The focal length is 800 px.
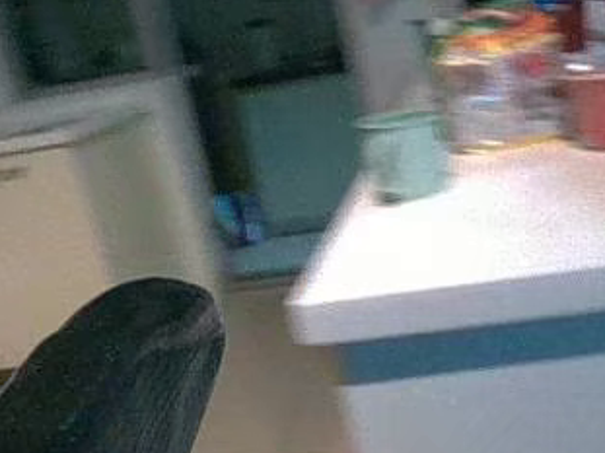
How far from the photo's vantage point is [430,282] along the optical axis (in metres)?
0.519

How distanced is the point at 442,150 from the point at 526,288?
261 millimetres

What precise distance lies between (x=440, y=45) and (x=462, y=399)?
0.482 m

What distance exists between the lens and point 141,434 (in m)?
0.078

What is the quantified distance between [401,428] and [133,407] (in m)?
0.501

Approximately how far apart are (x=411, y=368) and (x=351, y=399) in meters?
0.050

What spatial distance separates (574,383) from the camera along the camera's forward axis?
518 mm

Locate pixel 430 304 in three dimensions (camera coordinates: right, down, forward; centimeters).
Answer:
(8.4, 5.1, 50.9)

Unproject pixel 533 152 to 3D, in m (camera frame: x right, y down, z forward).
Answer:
(0.248, -0.080, 0.830)

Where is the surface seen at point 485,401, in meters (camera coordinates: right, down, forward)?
(0.127, 0.121, 0.536)

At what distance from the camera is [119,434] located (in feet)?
0.241

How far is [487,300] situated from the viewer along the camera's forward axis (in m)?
0.501

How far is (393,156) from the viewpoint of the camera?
2.375 feet

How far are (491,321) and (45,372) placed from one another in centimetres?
45.0

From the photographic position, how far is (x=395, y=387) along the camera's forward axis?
54.6 cm

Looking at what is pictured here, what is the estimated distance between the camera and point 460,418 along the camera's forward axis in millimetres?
543

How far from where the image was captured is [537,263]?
20.20 inches
